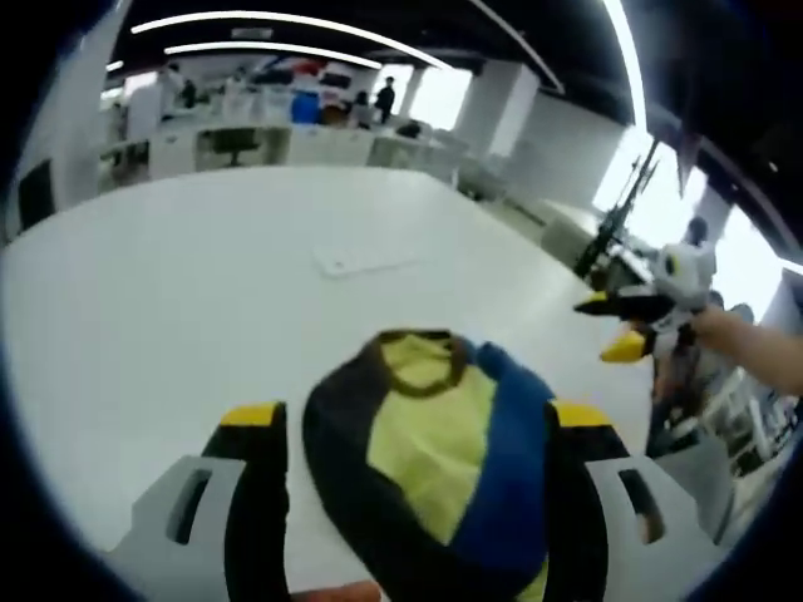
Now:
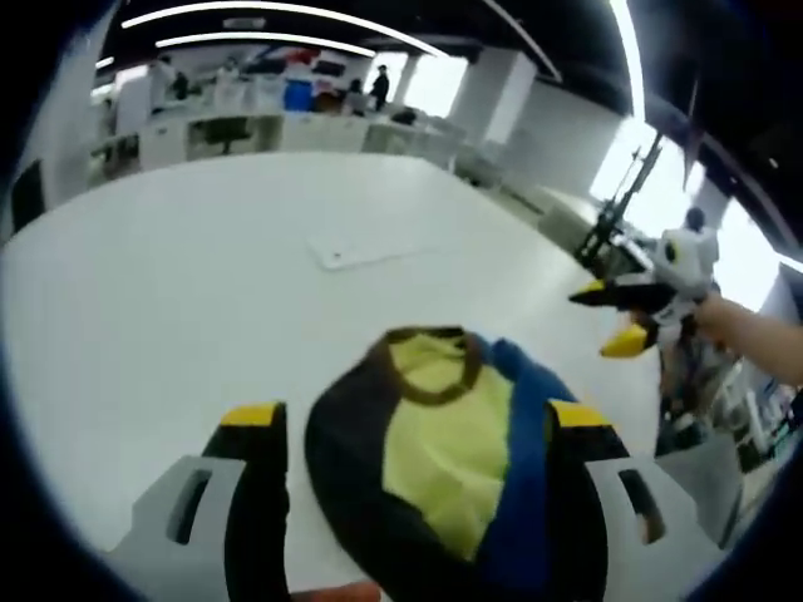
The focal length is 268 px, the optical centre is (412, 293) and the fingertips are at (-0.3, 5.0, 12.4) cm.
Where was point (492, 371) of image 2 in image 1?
[476, 371]
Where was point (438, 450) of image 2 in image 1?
[422, 439]
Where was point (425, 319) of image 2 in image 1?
[418, 322]
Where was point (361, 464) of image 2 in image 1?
[351, 446]
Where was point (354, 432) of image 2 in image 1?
[346, 417]
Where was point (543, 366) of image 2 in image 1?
[528, 369]
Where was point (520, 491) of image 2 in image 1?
[497, 480]
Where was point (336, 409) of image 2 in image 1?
[331, 396]
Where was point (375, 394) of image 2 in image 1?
[367, 386]
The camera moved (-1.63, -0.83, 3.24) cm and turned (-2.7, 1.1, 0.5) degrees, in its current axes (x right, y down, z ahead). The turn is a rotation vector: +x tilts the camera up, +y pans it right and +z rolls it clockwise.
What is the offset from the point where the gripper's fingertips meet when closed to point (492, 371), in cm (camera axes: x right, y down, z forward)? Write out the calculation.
In image 1: (476, 371)
Lens distortion: small
With the camera's turn undone = (476, 371) rotated by (2.7, -1.1, -0.5) degrees = (470, 357)
Disparity in x = 470 − 492 = -22 px
Pixels from centre = 470 − 412 = 58 px
Depth = (focal length × move right − pixels from centre × move ahead) / disparity = (268 × (-1.63) − 58 × 3.24) / (-22) = (-436.84 − 187.92) / (-22) = -624.76 / (-22) = 28.4 cm
Right of the camera ≈ 9.0 cm
Down from the camera ≈ 8.9 cm
Offset = (right, down, depth) − fingertips = (9.0, 8.9, 28.4) − (-0.3, 5.0, 12.4) = (9.3, 3.9, 16.0) cm
Is that point where the fingertips would close? no
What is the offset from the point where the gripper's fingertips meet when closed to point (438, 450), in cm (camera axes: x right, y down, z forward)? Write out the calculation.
In image 1: (422, 439)
Lens distortion: too large to triangulate
Estimated depth ≈ 20.4 cm
Right of the camera ≈ 2.3 cm
Down from the camera ≈ 13.8 cm
Offset = (right, down, depth) − fingertips = (2.3, 13.8, 20.4) − (-0.3, 5.0, 12.4) = (2.6, 8.8, 8.0) cm
Is that point where the fingertips would close? no
